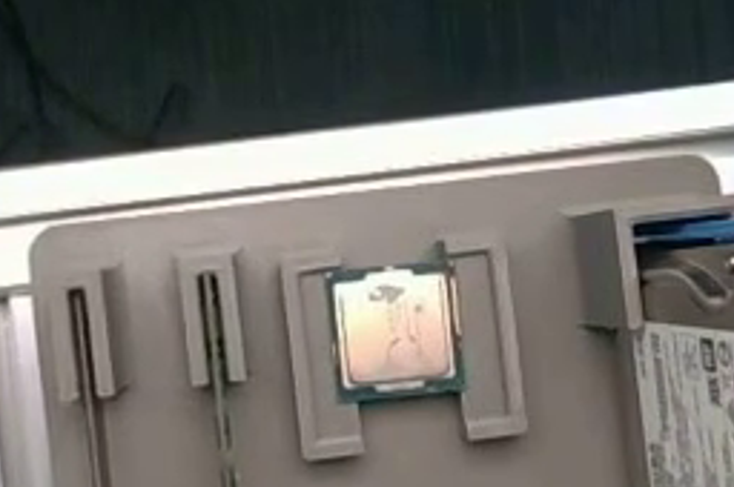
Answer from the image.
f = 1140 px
The span of the square chip at (x=394, y=313) from edge to edge is 35 millimeters.
The square chip at (x=394, y=313) is at a depth of 324 millimeters.
